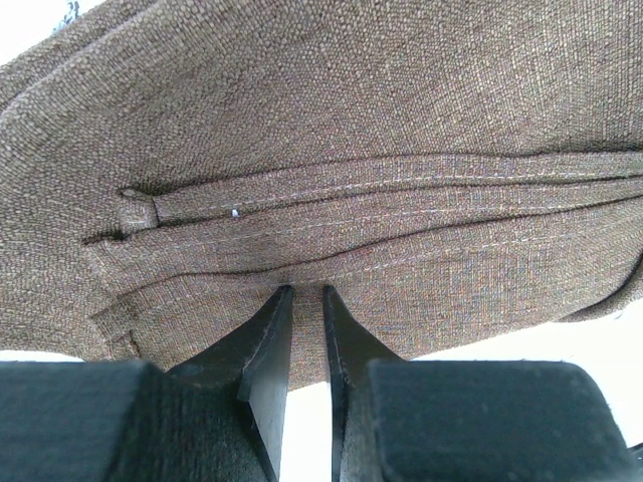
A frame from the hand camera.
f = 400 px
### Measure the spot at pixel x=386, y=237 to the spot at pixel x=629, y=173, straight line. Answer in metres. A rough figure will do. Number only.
0.09

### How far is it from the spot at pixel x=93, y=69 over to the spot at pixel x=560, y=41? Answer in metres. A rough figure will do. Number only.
0.12

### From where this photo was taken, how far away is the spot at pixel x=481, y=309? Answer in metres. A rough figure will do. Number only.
0.15

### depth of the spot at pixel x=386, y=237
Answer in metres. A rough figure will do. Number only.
0.13

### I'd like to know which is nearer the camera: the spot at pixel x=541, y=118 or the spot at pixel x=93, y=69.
spot at pixel x=93, y=69

